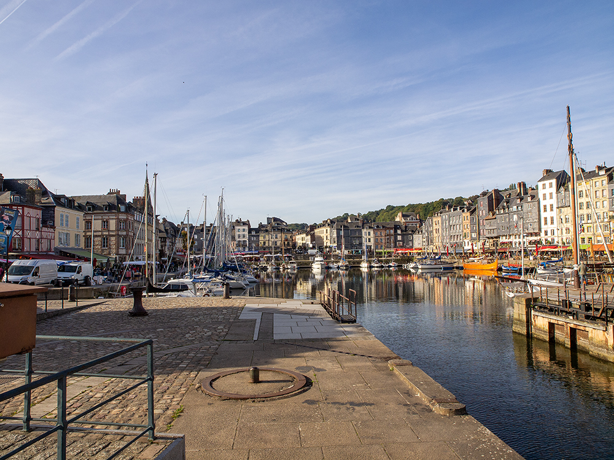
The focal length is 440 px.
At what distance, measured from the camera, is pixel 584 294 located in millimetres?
19625

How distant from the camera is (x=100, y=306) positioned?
75.4ft

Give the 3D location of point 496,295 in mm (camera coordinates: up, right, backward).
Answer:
(-6286, 18209, -41938)

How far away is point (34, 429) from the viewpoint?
542cm

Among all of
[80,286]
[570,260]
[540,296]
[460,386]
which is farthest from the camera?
[570,260]

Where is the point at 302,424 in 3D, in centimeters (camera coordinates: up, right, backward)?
(-292, -7, -655)

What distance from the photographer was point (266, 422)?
659 cm

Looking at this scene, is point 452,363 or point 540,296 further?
point 540,296

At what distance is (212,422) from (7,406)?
11.1 ft

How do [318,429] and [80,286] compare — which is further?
[80,286]

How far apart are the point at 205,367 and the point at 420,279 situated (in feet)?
209

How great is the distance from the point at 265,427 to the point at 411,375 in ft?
11.9

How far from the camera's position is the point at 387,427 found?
6445 millimetres

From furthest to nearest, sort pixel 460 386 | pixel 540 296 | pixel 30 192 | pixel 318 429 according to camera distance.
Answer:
pixel 30 192
pixel 540 296
pixel 460 386
pixel 318 429

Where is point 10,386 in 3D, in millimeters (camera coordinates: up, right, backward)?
(-2936, -5556, -8164)

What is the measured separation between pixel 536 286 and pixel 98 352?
42.1 m

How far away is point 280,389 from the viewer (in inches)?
321

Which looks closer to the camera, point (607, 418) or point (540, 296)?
point (607, 418)

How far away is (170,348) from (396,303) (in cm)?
2819

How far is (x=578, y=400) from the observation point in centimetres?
1314

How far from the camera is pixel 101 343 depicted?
1317 cm

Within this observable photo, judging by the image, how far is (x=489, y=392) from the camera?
1362cm

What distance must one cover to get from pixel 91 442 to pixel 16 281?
1263 inches
